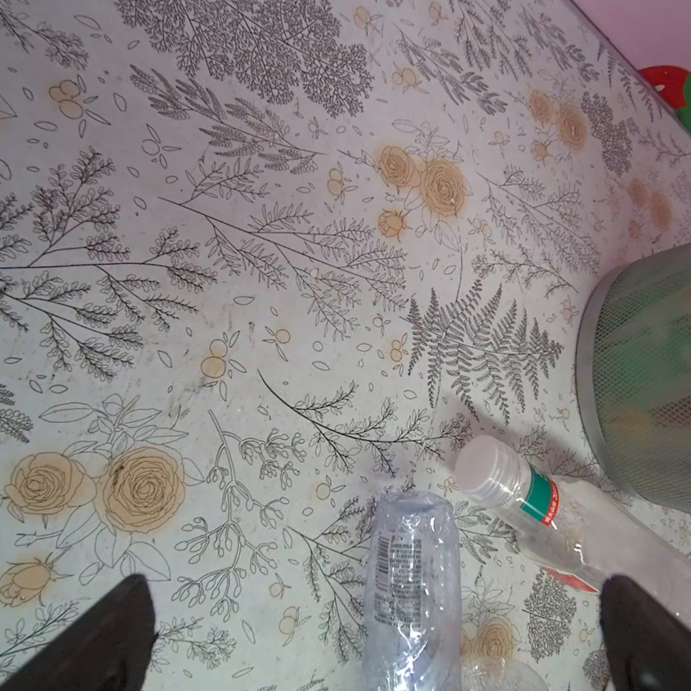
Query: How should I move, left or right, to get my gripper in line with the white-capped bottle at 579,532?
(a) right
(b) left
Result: (a) right
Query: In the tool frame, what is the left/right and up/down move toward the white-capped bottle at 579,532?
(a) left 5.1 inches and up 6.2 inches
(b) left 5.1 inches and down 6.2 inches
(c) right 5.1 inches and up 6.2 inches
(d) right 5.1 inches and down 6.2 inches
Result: (d) right 5.1 inches and down 6.2 inches
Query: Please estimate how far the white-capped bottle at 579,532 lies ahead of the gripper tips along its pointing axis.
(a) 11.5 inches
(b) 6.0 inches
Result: (b) 6.0 inches
